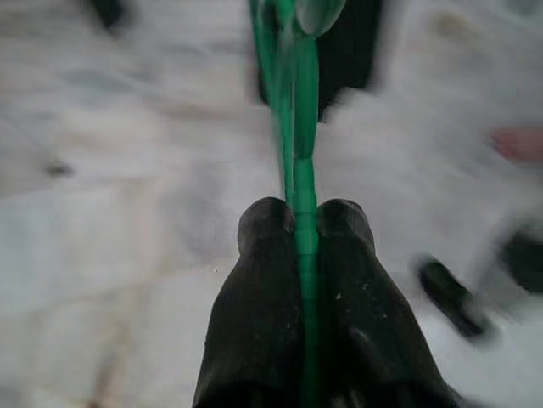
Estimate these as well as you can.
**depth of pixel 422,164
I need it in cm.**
80.7 centimeters

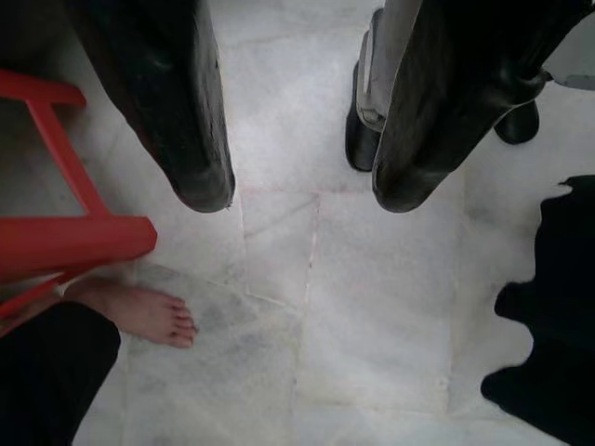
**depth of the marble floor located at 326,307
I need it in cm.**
66.2 centimeters

